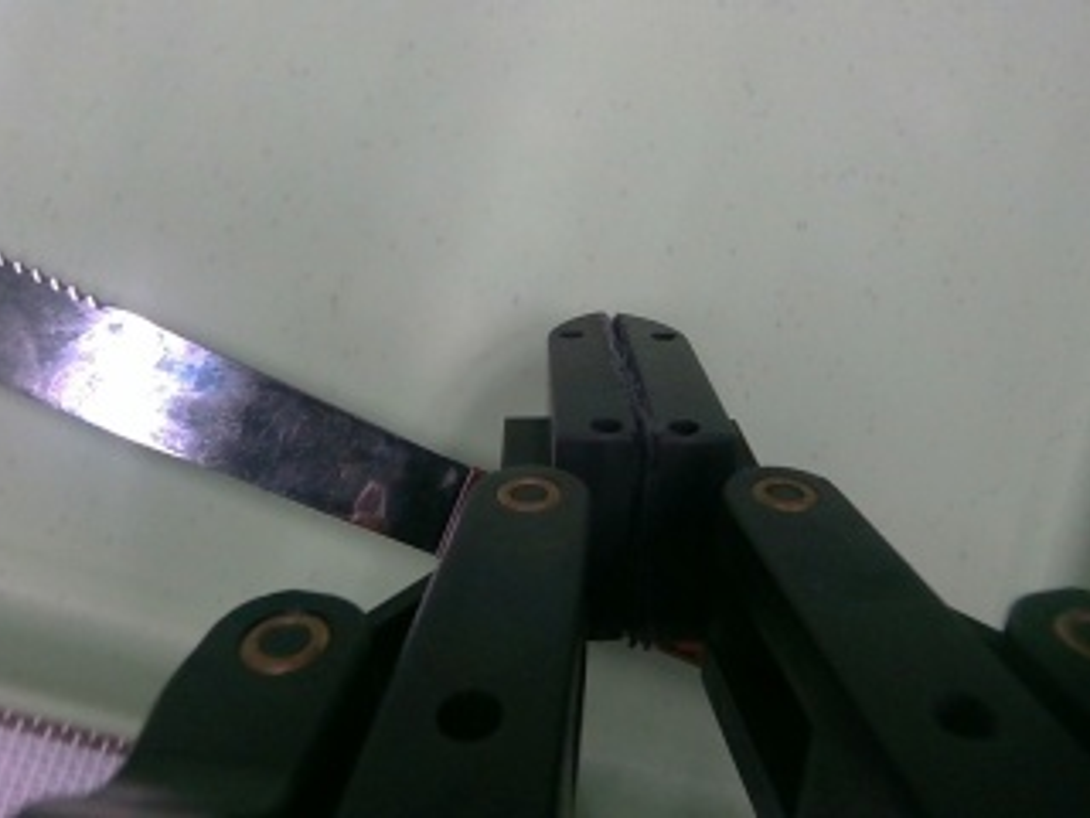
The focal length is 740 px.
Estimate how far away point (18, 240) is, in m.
0.101
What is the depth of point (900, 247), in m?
0.122
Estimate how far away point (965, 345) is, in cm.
12.3
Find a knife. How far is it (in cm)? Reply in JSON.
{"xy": [148, 383], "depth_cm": 10.2}
